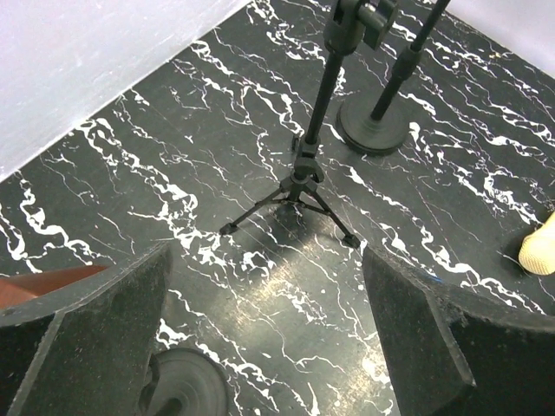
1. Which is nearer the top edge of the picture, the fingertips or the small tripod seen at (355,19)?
the small tripod seen at (355,19)
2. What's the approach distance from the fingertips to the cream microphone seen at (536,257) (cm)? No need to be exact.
about 14 centimeters
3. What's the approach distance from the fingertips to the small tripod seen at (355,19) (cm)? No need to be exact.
about 11 centimeters
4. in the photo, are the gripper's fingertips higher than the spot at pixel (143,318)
yes
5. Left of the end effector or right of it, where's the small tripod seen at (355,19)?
right
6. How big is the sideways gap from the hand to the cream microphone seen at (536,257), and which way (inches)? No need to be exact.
13 inches right
